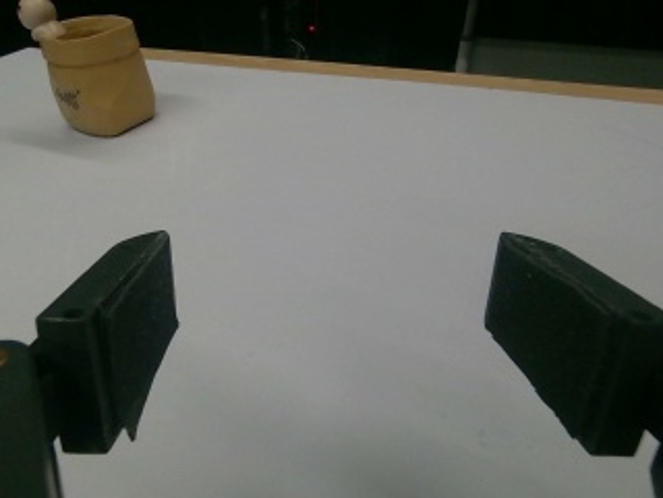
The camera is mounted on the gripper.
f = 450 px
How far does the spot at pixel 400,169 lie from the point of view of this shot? Depth: 30.0 cm.
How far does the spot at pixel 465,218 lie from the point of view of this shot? Depth: 25.5 cm.
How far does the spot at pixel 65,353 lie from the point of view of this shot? Depth: 6.4 cm.
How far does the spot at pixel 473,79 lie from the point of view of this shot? Depth: 47.1 cm.
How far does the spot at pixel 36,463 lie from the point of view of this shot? Depth: 4.5 cm.
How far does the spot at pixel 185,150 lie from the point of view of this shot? Depth: 33.2 cm.
